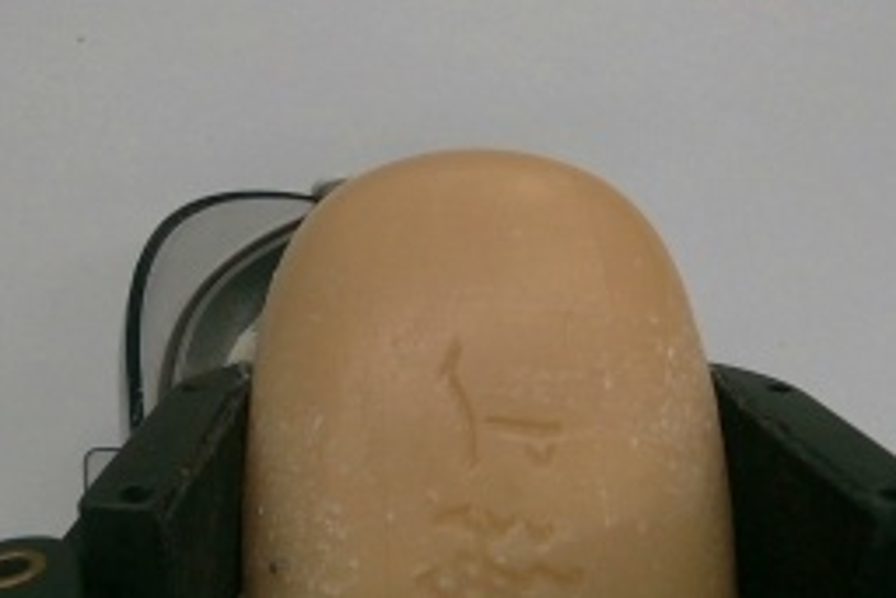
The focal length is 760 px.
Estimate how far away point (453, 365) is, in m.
0.078
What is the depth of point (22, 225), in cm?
19.9
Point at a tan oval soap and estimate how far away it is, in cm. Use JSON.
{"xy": [491, 582], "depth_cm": 7.1}
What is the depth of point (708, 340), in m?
0.185
